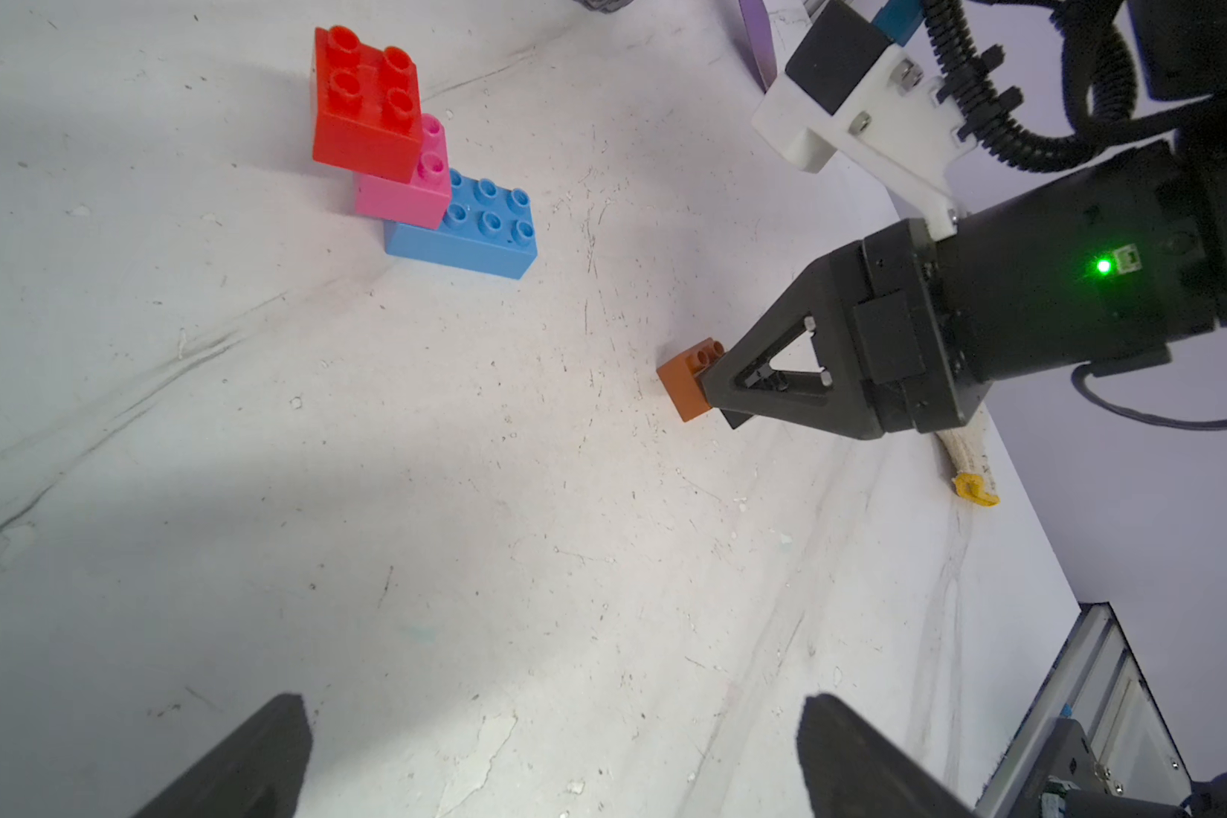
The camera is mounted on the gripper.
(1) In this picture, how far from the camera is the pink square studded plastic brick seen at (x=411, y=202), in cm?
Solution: 18.5 cm, roughly.
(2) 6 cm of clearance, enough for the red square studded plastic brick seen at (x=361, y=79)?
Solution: Yes
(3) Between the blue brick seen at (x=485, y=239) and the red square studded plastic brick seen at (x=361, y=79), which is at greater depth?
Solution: The blue brick lies farther out.
